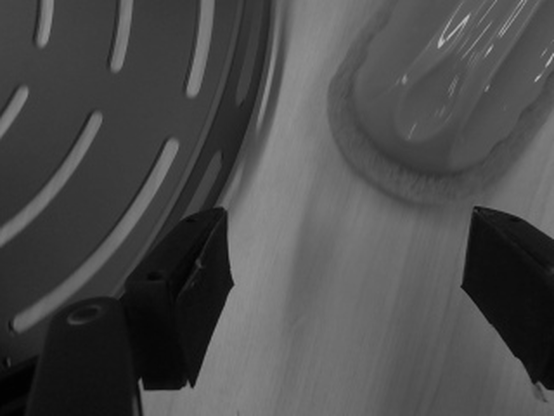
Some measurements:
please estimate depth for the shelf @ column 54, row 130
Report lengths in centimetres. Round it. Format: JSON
{"answer_cm": 19}
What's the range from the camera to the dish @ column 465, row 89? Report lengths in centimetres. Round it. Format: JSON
{"answer_cm": 12}
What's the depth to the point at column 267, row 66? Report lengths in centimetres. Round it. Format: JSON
{"answer_cm": 18}
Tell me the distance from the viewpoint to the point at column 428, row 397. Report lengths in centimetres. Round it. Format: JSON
{"answer_cm": 16}
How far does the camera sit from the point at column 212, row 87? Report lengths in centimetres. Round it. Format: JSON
{"answer_cm": 18}
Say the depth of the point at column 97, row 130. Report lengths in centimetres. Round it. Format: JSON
{"answer_cm": 19}
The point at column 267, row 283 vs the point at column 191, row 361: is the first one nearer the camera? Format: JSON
{"answer": false}
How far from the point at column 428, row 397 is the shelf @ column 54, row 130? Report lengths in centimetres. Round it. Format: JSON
{"answer_cm": 21}
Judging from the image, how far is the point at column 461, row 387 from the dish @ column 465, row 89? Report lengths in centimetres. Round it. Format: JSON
{"answer_cm": 12}
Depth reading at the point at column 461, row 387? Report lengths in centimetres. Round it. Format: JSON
{"answer_cm": 16}
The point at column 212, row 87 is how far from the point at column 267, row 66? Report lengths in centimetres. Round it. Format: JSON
{"answer_cm": 3}
